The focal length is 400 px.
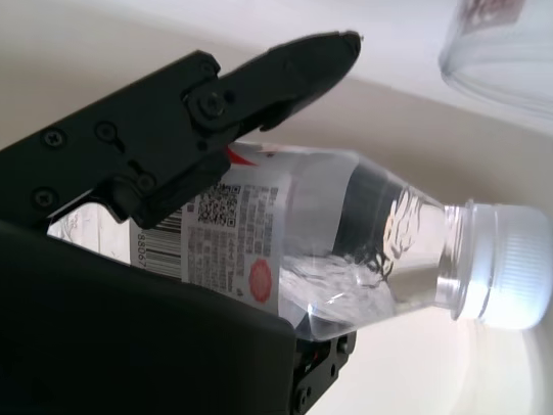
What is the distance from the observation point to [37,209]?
6.6cm

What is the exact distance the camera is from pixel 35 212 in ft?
0.217

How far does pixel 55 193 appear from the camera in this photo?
68mm

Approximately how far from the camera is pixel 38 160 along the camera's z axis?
68 mm
